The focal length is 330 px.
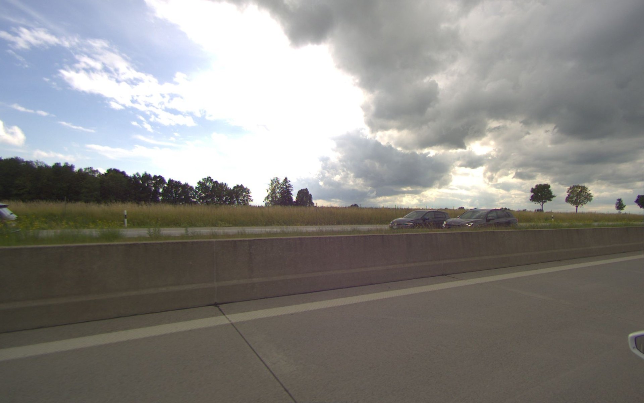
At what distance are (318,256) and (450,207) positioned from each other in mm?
40112

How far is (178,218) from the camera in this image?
25043 mm

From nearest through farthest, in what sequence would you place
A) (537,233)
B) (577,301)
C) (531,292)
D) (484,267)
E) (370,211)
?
(577,301) < (531,292) < (484,267) < (537,233) < (370,211)

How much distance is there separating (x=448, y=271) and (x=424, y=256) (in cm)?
73

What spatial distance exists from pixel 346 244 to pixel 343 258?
0.26 m

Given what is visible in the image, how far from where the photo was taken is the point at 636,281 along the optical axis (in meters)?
6.95

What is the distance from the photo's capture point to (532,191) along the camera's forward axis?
69.3m

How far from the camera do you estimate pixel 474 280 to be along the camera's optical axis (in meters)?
6.58

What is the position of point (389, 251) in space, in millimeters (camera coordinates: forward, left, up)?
(6716, -1322, -930)

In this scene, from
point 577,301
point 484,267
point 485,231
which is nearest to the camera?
point 577,301

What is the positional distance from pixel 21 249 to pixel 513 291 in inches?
282

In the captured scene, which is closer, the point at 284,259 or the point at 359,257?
the point at 284,259

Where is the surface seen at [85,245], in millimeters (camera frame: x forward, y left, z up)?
(4197, 3035, -506)

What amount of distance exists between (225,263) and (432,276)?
423 centimetres

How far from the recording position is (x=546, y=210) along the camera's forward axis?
2136 inches

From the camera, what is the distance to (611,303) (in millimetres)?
5180

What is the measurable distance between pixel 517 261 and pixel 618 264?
2.57m

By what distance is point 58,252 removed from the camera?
4061 millimetres

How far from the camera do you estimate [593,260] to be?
939 cm

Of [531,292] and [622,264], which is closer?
[531,292]

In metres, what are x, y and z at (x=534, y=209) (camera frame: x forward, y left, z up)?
(52.31, -33.29, -0.80)

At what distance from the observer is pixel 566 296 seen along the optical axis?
18.3ft
